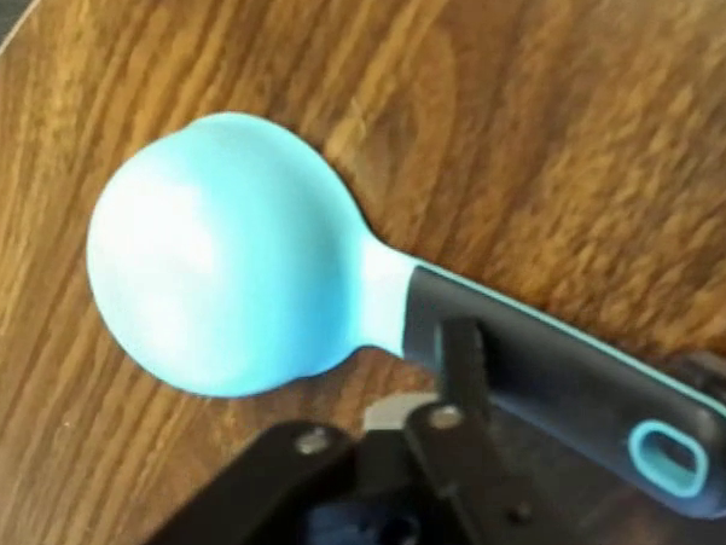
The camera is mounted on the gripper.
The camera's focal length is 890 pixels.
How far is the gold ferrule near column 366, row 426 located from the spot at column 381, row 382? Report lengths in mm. can't see any gold ferrule
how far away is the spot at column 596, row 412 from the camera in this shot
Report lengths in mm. 151
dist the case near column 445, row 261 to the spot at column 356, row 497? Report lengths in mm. not in frame
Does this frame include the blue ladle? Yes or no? yes
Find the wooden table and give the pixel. column 598, row 91
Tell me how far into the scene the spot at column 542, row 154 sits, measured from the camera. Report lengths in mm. 159
